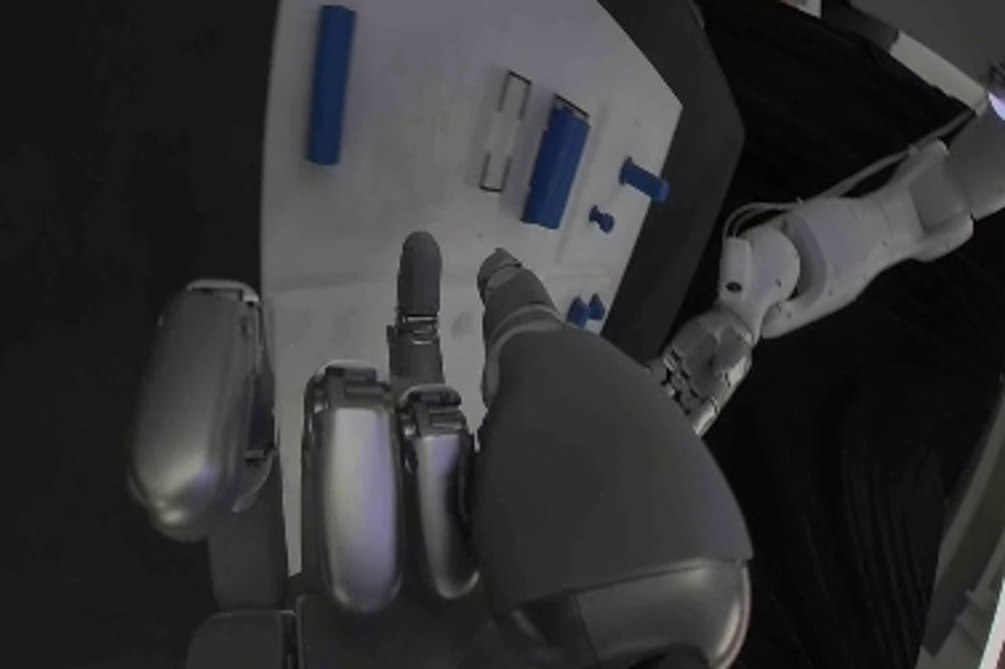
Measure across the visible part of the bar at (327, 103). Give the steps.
True span ≈ 5.2 cm
Edges: (320, 166), (338, 7)
Span in the image = sqrt((338 - 320)^2 + (166 - 7)^2) = 160 px
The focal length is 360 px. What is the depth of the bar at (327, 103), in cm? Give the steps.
Depth = focal length * true span / span in the image = 360 * 5.2 / 160 = 11.7 cm
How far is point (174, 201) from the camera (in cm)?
11.2
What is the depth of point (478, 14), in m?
0.158
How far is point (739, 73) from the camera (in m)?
1.004
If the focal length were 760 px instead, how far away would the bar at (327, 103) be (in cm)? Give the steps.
Depth = focal length * true span / span in the image = 760 * 5.2 / 160 = 24.7 cm
